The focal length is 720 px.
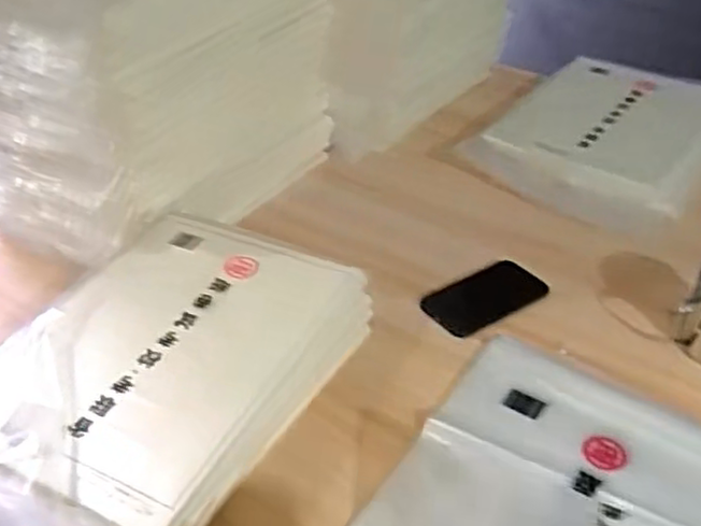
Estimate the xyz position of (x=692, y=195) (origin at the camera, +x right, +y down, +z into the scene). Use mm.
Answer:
(466, -92, 1046)

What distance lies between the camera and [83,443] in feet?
1.965

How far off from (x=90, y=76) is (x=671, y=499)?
66.8 cm

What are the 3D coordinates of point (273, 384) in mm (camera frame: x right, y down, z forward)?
(-75, 117, 683)

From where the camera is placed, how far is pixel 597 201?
1058 mm

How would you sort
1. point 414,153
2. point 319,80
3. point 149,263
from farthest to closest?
point 414,153 > point 319,80 > point 149,263

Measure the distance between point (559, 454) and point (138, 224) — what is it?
53.5 cm

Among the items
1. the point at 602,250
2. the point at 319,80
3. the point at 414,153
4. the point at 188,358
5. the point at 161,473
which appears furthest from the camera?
the point at 414,153

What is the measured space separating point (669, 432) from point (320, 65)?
67.6cm

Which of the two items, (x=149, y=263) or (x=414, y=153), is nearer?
(x=149, y=263)

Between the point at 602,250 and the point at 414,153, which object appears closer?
the point at 602,250

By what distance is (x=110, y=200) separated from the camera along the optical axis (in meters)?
0.777

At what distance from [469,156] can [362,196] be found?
0.181 m

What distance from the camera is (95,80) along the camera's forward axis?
0.691 m

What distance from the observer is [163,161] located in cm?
85.5

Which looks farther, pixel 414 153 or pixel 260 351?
pixel 414 153

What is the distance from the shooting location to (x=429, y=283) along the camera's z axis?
0.922 m

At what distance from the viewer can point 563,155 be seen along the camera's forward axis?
111.9 centimetres

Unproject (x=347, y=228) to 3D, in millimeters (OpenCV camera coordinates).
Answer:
(-6, -48, 1022)

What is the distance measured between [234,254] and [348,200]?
29.8 centimetres

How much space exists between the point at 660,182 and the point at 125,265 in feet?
2.460

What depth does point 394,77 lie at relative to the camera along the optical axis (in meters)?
1.158

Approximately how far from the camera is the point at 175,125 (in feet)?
2.816
